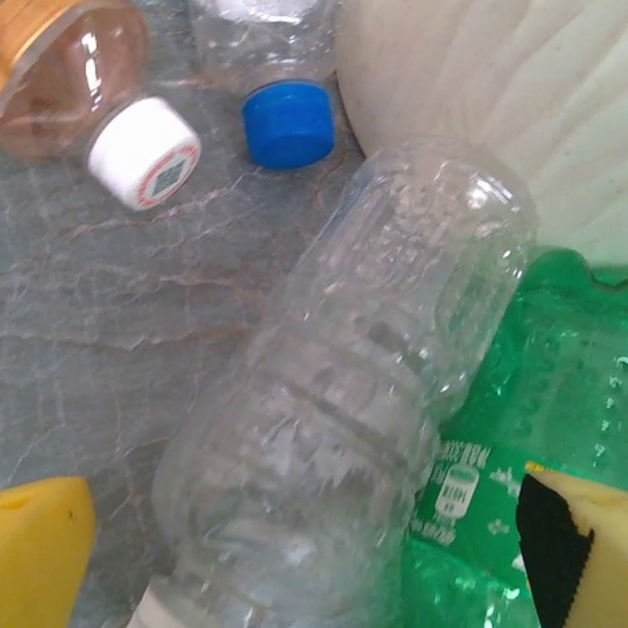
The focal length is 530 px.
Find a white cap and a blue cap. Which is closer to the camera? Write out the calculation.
White cap: pixel (144, 154), depth ≈ 14.6 cm
Blue cap: pixel (290, 128), depth ≈ 17.0 cm
Depths: 14.6 < 17.0
Closer to the camera: white cap
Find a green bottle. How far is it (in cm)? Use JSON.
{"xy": [583, 387], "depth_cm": 13.8}
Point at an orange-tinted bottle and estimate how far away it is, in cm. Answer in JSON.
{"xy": [39, 61], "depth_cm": 13.7}
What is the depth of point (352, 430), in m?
0.129
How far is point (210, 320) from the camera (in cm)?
17.8
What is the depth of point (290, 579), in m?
0.120
